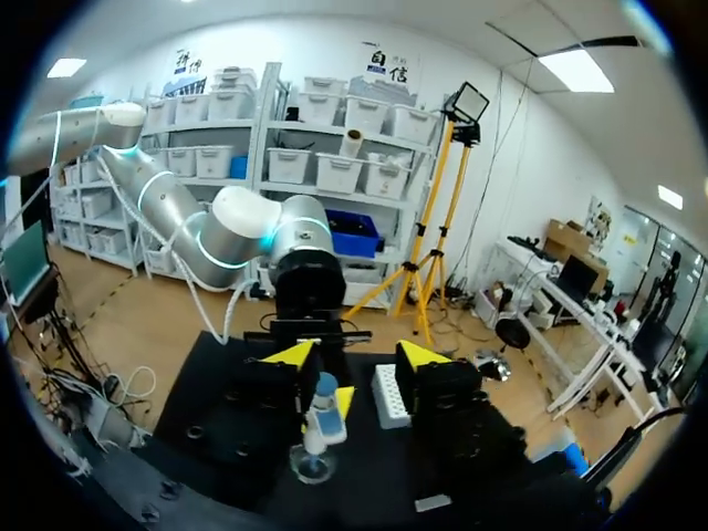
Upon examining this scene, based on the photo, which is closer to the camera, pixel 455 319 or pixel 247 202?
pixel 247 202

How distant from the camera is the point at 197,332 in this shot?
4.249 feet

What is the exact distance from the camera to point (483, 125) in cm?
178.0

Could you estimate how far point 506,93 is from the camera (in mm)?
1611

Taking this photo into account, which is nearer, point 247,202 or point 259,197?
point 247,202

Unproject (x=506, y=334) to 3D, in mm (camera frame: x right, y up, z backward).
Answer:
(1045, -537, -1352)

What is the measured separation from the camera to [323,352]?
0.221m

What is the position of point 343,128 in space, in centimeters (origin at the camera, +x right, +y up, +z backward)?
(-9.5, 81.7, -130.5)

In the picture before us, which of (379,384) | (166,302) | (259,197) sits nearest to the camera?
(259,197)

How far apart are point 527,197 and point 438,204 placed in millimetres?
1223

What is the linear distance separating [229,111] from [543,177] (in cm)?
324.8

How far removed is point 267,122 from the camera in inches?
48.42

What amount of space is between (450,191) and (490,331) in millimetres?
1421

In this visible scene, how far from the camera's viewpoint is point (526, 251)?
168.0 cm

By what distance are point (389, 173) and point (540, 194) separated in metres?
2.127

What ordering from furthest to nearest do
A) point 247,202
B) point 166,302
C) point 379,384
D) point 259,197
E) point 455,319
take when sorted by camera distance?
point 455,319
point 166,302
point 379,384
point 259,197
point 247,202

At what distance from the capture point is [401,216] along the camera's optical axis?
6.684 feet

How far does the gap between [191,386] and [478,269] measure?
2.746 meters

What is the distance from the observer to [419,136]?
4.489 ft

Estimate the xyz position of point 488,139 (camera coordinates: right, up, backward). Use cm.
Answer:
(129.2, 118.5, -184.3)

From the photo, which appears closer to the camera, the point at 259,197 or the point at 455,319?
the point at 259,197

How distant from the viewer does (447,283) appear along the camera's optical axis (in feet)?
8.208

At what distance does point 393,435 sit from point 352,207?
1898mm
